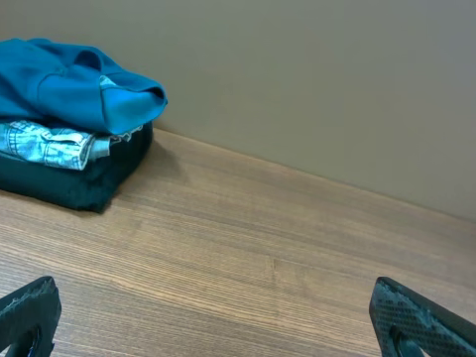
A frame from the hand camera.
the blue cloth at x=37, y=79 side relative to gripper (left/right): left
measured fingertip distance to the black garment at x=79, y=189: 30.8 centimetres
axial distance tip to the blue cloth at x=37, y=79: 31.8 centimetres
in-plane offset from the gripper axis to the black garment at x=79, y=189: 15.5 centimetres left / 9.8 centimetres down
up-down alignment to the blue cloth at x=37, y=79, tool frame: 1.2 centimetres up
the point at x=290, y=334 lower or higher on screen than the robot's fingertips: lower
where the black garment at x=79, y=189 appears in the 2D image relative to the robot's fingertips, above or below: above
